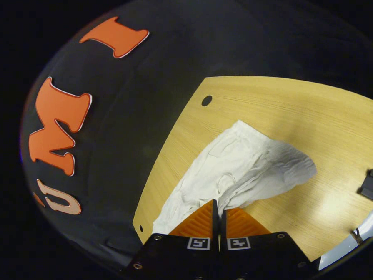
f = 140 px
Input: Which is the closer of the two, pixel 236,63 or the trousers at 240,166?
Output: It's the trousers at 240,166.
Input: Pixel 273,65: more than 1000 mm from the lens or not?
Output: No.
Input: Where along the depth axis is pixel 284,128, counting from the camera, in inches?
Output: Somewhere near 9.3 in.
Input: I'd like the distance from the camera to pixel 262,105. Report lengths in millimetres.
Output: Somewhere near 305 mm.
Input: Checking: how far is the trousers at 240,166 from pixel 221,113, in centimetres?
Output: Just about 22.6 cm.
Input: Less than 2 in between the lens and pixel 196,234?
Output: No.
